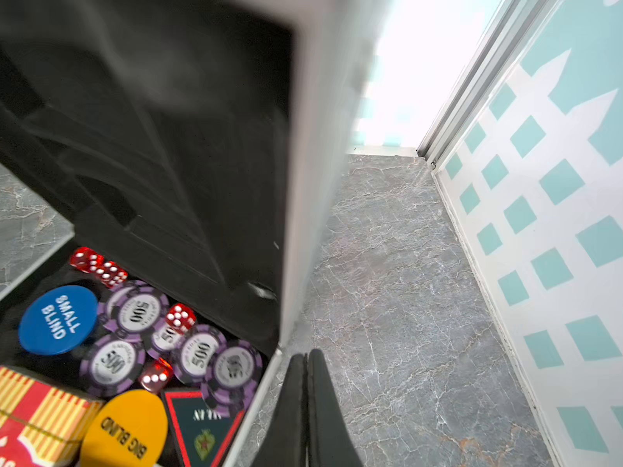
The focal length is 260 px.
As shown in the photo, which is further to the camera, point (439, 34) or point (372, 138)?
point (372, 138)

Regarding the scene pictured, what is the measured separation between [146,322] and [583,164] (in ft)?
1.28

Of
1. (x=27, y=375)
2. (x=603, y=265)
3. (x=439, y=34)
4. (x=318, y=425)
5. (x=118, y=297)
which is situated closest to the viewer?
(x=318, y=425)

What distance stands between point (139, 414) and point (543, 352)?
36.5 centimetres

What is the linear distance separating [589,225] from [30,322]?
45.1 cm

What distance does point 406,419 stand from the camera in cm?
22.0

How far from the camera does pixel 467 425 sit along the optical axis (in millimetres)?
225

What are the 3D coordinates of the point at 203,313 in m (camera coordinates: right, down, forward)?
(-0.083, 0.057, 0.201)

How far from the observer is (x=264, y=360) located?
0.683 ft

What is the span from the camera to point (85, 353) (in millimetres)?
182

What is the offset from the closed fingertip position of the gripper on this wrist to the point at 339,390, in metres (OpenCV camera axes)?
(0.025, 0.074, 0.126)

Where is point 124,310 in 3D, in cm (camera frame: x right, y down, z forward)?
(-14.5, 5.5, 19.9)

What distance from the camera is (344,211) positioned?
0.32m

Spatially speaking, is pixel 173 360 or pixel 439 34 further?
pixel 439 34

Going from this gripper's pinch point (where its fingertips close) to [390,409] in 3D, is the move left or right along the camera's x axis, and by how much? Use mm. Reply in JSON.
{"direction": "right", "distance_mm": 67}

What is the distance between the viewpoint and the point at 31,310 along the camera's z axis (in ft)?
0.61

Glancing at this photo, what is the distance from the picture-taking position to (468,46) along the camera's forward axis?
1.028 ft

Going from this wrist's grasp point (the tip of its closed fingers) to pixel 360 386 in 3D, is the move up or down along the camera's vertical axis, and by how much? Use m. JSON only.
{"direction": "down", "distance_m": 0.073}

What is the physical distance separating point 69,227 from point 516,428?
0.45 metres

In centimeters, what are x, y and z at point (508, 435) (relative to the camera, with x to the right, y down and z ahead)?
(16.3, 15.6, 22.6)

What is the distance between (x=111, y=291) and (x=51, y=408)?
76mm

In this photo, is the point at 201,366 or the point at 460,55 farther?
the point at 460,55

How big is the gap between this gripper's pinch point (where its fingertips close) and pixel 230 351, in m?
0.12

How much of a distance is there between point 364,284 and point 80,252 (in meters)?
0.27

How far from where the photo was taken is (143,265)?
20.5 cm

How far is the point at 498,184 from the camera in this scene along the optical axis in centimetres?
32.6

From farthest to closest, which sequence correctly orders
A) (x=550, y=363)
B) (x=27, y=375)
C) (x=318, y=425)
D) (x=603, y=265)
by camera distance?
(x=550, y=363), (x=603, y=265), (x=27, y=375), (x=318, y=425)
